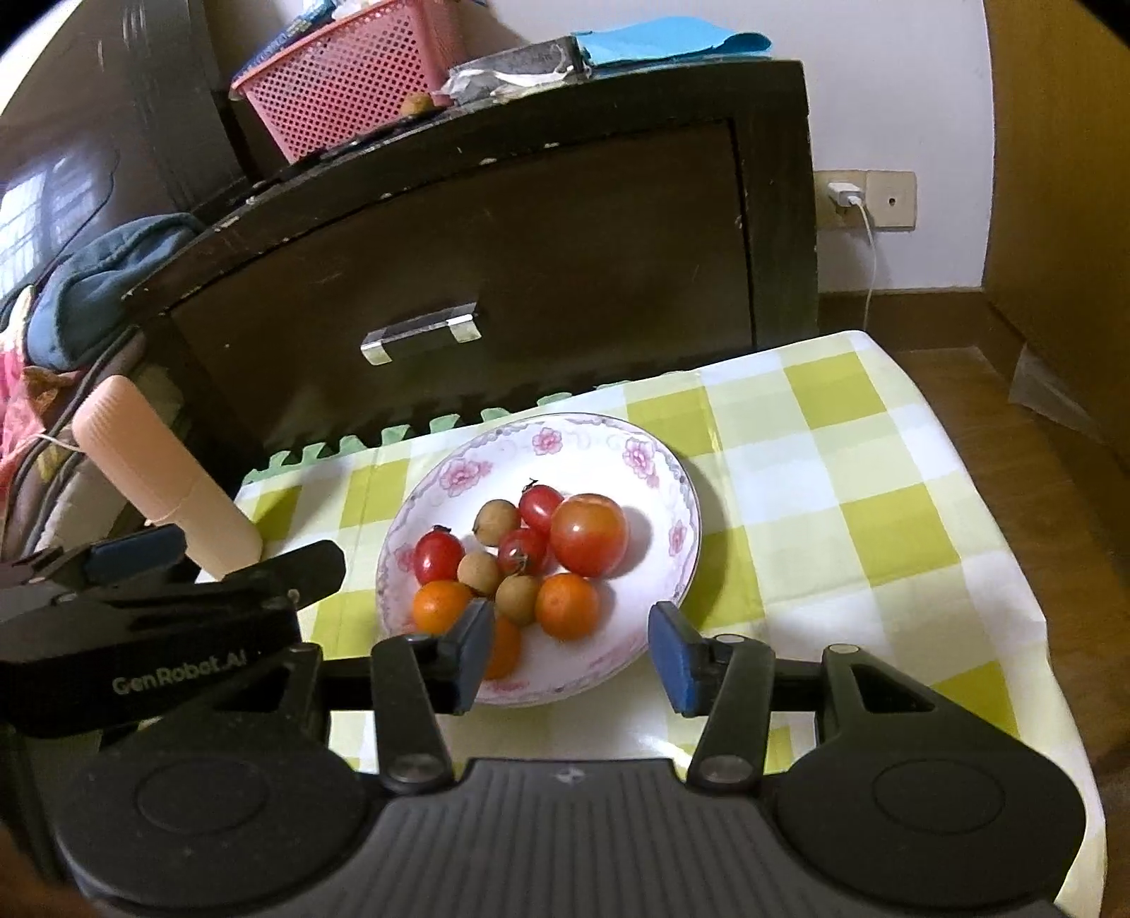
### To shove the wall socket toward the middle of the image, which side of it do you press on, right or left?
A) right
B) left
A)

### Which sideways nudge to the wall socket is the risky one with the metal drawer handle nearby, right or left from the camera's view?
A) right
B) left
B)

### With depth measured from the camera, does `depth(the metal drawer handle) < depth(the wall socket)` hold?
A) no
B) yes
B)

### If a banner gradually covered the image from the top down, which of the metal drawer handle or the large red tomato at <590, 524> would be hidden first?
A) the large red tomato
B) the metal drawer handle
B)

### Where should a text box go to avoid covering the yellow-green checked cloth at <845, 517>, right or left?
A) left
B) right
A)

